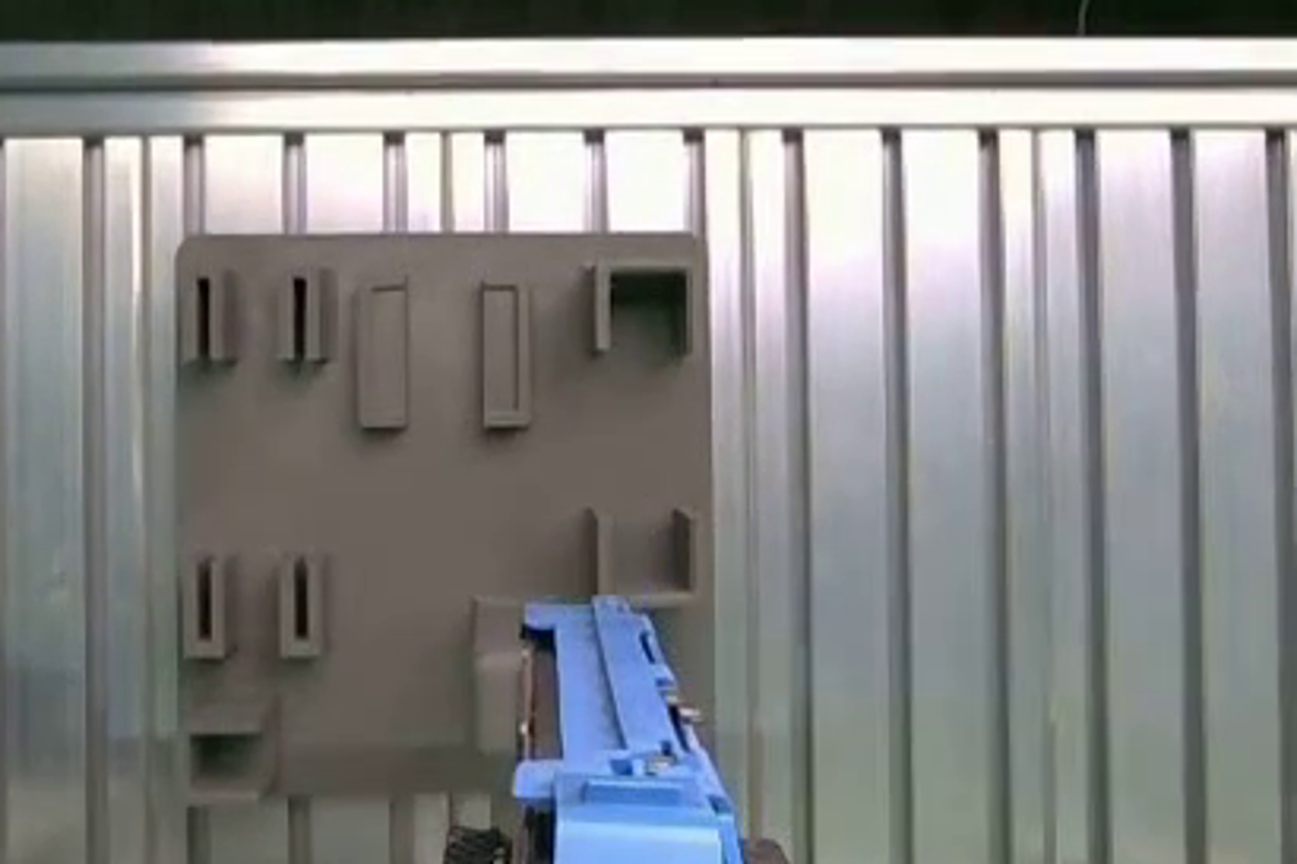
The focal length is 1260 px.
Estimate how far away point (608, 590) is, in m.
0.453
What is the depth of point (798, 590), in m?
0.500
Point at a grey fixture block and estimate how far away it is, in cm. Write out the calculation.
Position in the image: (438, 435)
Edge pixels: (437, 235), (445, 789)
Size in the image = sqrt((445 - 437)^2 + (789 - 235)^2) = 554 px
True size: about 21.5 cm
Depth = focal length * true size / size in the image = 1260 * 21.5 / 554 = 48.9 cm
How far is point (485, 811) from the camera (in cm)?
48.9
